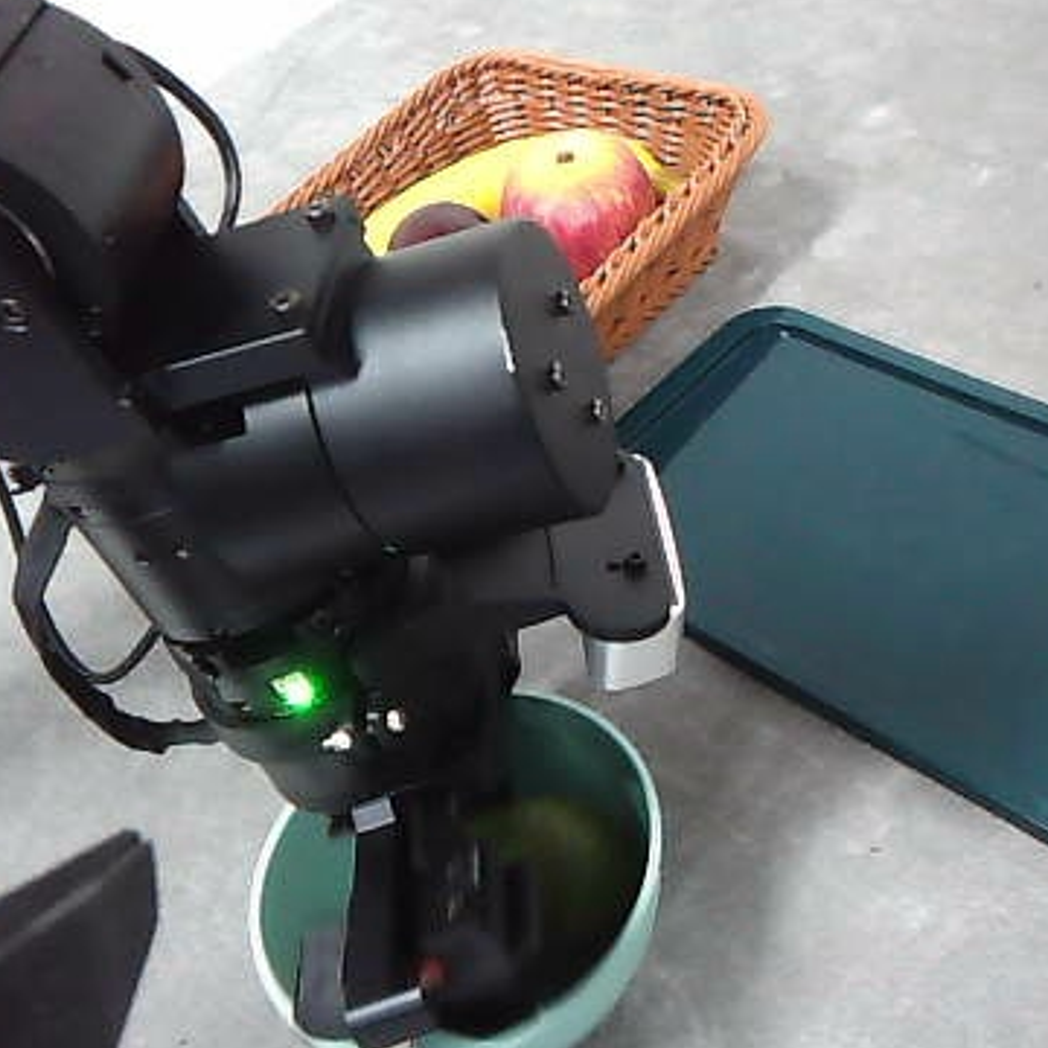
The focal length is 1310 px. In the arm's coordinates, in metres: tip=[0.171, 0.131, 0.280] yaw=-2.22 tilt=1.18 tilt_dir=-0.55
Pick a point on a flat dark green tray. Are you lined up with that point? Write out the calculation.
Flat dark green tray: at (994, 574)
Spot straight below the gripper: below the image
Gap right in the image: about 0.071 m
Gap up in the image: about 0.262 m
Image right, in the arm's axes = (cos(yaw), sin(yaw)) = (cos(-2.22), sin(-2.22)) = (-0.605, -0.797)
Image up, in the arm's axes = (-sin(yaw), cos(yaw)) = (0.797, -0.605)
Move = gap right * image right + gap up * image up = 0.071 * (-0.605, -0.797) + 0.262 * (0.797, -0.605) = (0.166, -0.215) m
Target = tip + move = (0.171, 0.131) + (0.166, -0.215) = (0.337, -0.084) m
Distance to move = sqrt(0.166^2 + (-0.215)^2) = 0.272 m
Lined up (within 0.02 m)? 0.272 >= 0.02, so no
